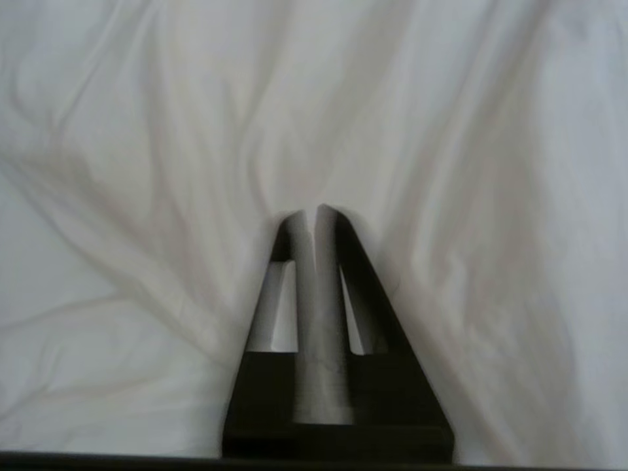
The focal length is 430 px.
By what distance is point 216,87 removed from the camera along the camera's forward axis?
0.891ft

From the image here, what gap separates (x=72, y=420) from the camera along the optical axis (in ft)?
0.975

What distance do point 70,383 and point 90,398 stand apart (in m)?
0.022

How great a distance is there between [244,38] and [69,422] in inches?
11.80

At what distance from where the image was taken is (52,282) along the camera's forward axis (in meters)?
0.322

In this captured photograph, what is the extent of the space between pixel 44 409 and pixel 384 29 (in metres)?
0.353

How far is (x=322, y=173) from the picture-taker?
0.858 ft

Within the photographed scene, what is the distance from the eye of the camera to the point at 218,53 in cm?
27.0

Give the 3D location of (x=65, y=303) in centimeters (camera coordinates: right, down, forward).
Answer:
(-19.7, 5.4, 31.8)

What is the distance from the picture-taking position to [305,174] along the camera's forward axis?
0.868 feet

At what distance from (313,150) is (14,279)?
26.8cm

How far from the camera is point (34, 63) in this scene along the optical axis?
294 mm

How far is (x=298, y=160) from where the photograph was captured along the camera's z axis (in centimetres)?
26.5

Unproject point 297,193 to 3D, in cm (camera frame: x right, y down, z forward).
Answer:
(-1.0, -2.6, 26.8)

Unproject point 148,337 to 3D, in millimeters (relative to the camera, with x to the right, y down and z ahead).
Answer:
(-125, 77, 310)

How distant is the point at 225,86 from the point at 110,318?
0.636 ft

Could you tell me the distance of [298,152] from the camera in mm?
265

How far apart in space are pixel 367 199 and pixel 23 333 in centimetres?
28.6
